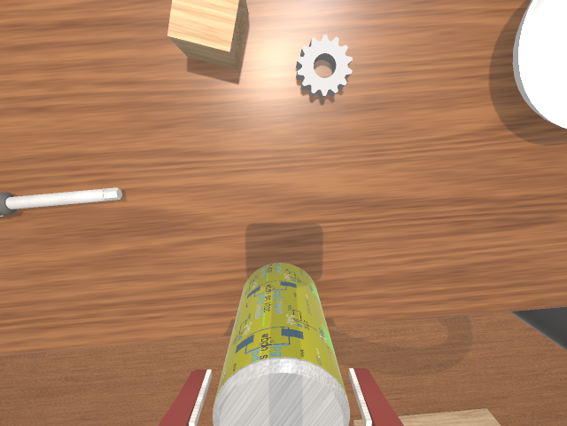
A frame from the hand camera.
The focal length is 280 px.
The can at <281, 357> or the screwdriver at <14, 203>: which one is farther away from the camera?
the screwdriver
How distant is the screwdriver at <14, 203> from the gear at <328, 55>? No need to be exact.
approximately 258 millimetres
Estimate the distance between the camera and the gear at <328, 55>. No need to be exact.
approximately 201 millimetres
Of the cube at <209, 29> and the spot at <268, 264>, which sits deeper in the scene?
the spot at <268, 264>
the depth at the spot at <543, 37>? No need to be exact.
approximately 208 millimetres
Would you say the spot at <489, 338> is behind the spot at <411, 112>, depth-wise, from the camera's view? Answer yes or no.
yes
